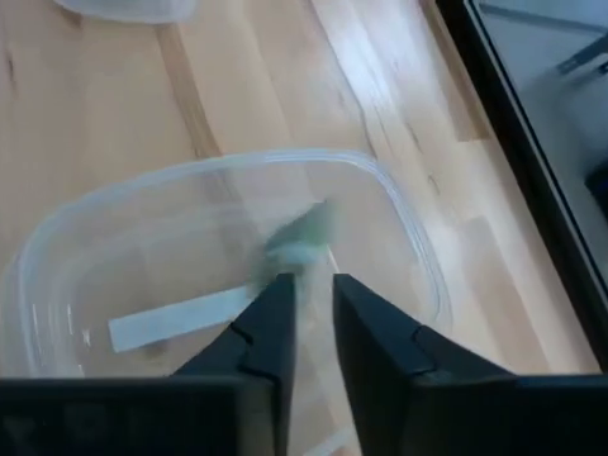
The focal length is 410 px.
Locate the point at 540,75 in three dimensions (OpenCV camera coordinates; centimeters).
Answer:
(134.4, -87.0, 240.3)

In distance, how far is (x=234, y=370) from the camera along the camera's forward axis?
60mm

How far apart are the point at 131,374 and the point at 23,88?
11.8 cm

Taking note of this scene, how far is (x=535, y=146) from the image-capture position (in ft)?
1.010

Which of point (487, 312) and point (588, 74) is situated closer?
point (487, 312)

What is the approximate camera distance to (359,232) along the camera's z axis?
0.720 ft

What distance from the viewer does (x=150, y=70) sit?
0.612ft

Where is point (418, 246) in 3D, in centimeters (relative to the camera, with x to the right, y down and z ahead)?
(6.5, 1.0, 23.9)

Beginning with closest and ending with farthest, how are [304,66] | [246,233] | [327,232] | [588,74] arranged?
[246,233]
[327,232]
[304,66]
[588,74]

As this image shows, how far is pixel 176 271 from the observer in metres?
0.164

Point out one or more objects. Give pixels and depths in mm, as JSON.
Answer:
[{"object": "white strip", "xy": [179, 318], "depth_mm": 158}]

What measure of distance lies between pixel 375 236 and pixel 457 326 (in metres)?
0.070

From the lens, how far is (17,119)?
151mm

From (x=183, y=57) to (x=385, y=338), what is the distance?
0.177 metres

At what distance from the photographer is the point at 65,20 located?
17.3 centimetres

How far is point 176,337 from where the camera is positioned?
0.509 feet

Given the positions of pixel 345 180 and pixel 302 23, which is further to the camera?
pixel 302 23

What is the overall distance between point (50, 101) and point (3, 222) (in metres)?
0.053
